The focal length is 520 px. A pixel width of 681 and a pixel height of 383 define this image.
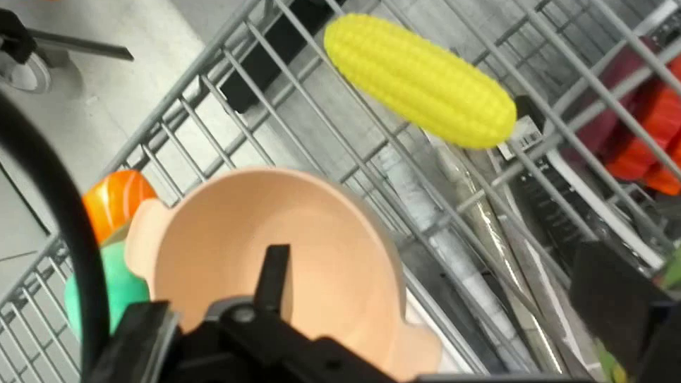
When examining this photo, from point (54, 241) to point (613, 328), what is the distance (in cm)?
34.1

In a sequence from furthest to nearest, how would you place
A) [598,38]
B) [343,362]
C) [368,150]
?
[368,150]
[598,38]
[343,362]

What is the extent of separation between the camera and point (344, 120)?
102.5 cm

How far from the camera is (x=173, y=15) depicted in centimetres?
113.8

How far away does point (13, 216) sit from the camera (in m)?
1.40

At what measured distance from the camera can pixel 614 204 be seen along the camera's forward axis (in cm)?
65.2

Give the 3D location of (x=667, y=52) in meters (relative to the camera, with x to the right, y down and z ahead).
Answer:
(0.134, -0.057, 0.213)

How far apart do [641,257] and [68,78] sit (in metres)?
1.28

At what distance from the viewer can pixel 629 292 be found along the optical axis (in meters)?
0.13

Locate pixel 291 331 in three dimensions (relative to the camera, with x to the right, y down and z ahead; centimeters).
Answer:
(-1.0, 2.9, 10.5)

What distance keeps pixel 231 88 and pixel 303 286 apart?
0.84m

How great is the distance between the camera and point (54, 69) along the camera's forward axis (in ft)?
4.28

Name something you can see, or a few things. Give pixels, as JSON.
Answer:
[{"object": "pot", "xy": [336, 238]}, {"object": "cob", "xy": [421, 81]}]

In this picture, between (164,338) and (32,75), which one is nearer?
(164,338)

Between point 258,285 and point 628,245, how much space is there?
0.64 metres

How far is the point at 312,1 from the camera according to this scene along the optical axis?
3.109ft

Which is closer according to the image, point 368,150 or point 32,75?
point 368,150

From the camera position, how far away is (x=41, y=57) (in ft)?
4.13
